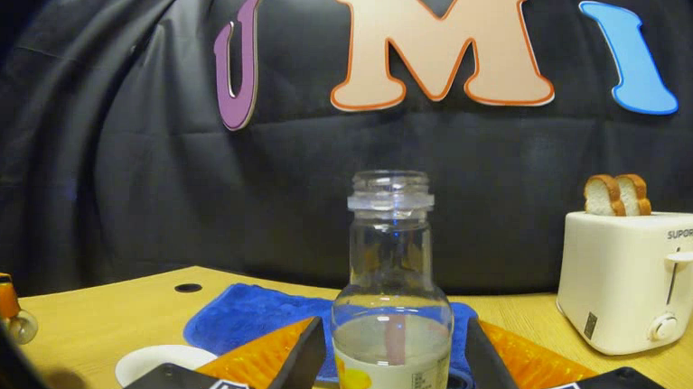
Q: In this picture, how far from the camera is the white toaster at (632,280)?
A: 10.7 inches
B: 3.8 inches
C: 6.4 inches
D: 18.0 inches
A: C
Q: What distance is pixel (476,34) from the camera at?
A: 34.7 inches
B: 8.1 inches
C: 16.7 inches
D: 3.9 inches
A: C
Q: which of pixel (233,268) and pixel (205,377) does the camera see from farther away
A: pixel (233,268)
B: pixel (205,377)
A: A
Q: What's the camera-distance offset of pixel (478,190) beyond pixel (594,334)?
A: 10.3 inches
B: 16.1 inches
A: A
Q: dist pixel (478,190) to the white toaster at (632,280)?
A: 12.3 inches
B: 23.9 inches
C: 46.4 inches
D: 6.3 inches
A: A
Q: I'd like the distance from the camera to pixel (637,96).
A: 12.4 inches
B: 17.7 inches
C: 25.4 inches
D: 8.6 inches
A: A
Q: What's the camera's distance to pixel (268,140)?
A: 42.3 inches
B: 12.4 inches
C: 6.7 inches
D: 22.9 inches
A: D
Q: Measure pixel (637,96) to pixel (268,140), straight line.
A: 58.6 inches
B: 30.7 inches
A: B
